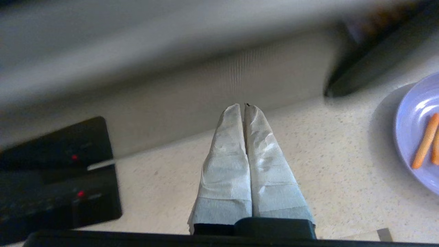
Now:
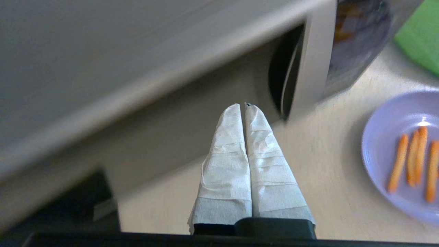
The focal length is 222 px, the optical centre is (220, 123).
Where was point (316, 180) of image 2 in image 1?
[341, 151]
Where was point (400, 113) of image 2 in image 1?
[435, 90]
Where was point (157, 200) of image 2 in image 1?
[164, 158]
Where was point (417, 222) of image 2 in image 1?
[433, 199]
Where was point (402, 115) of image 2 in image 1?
[436, 93]
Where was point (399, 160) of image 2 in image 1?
[428, 137]
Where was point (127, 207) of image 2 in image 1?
[128, 163]
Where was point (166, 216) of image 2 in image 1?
[175, 177]
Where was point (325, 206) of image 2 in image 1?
[347, 177]
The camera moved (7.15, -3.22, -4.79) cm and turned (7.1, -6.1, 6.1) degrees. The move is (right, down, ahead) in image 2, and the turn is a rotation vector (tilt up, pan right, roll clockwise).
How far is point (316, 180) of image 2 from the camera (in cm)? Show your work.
In image 1: (341, 151)
Lens distortion: small
With the camera's turn undone = (341, 151) rotated by (-7.1, 6.1, -6.1) degrees = (381, 167)
Shift in x = 381 - 316 = 65 px
Pixels from centre = 381 - 220 = 161 px
Depth = (focal length * move right - pixels from centre * move ahead) / shift = (222 * 7.15 - 161 * (-4.79)) / 65 = (1587.3 - (-771.19)) / 65 = 2358.49 / 65 = 36.3 cm
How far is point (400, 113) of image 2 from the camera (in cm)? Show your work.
In image 1: (435, 90)
Lens distortion: small
With the camera's turn undone = (435, 90) rotated by (-7.1, 6.1, -6.1) degrees = (477, 89)
Shift in x = 477 - 400 = 77 px
Pixels from centre = 477 - 220 = 257 px
Depth = (focal length * move right - pixels from centre * move ahead) / shift = (222 * 7.15 - 257 * (-4.79)) / 77 = (1587.3 - (-1231.03)) / 77 = 2818.33 / 77 = 36.6 cm
